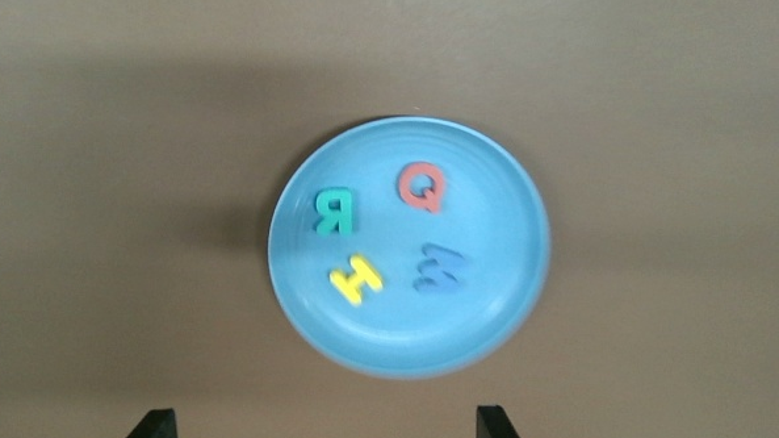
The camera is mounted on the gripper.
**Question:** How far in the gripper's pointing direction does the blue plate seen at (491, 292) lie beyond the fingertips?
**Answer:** The blue plate seen at (491, 292) is 22.4cm ahead.

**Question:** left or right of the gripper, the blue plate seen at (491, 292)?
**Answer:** Right for the blue plate seen at (491, 292).

